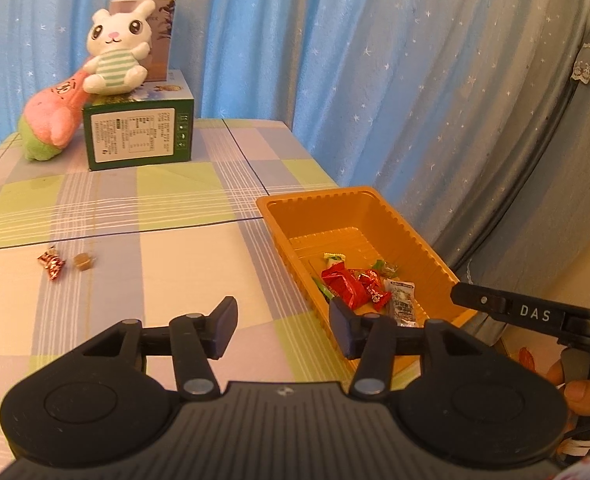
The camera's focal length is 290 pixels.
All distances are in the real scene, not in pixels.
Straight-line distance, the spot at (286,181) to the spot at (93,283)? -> 384 millimeters
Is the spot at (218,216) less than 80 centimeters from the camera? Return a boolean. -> True
